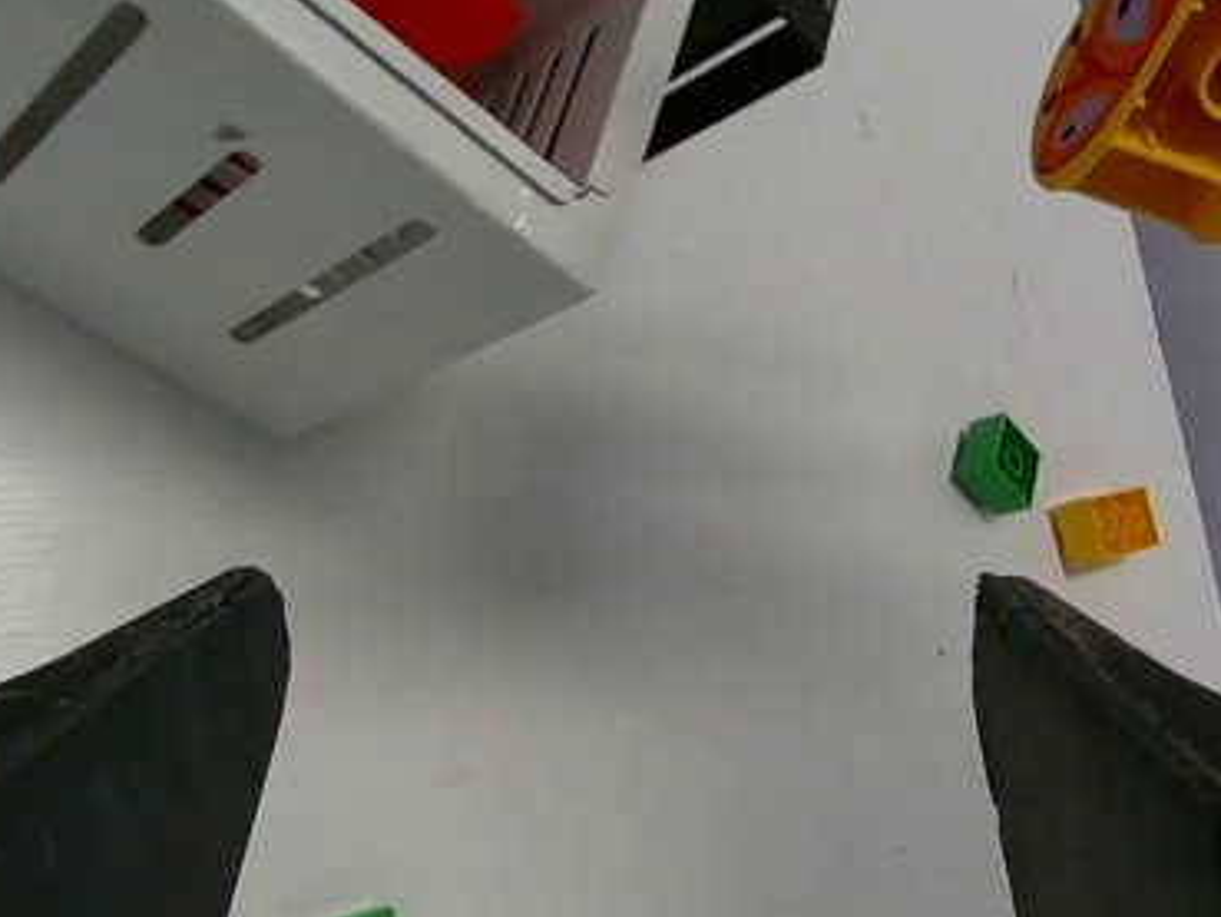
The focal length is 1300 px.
### If I'm looking through this camera, how far away is the small green lego located at (994,461)?
[A] 56.4 cm
[B] 14.0 cm
[C] 28.1 cm
A

### Let's figure out how wide the small green lego located at (994,461) is.
[A] 2.7 cm
[B] 4.2 cm
B

### From the small green lego located at (994,461), how far is the white container located at (14,11)?
[A] 43.2 cm
[B] 27.0 cm
[C] 69.2 cm
A

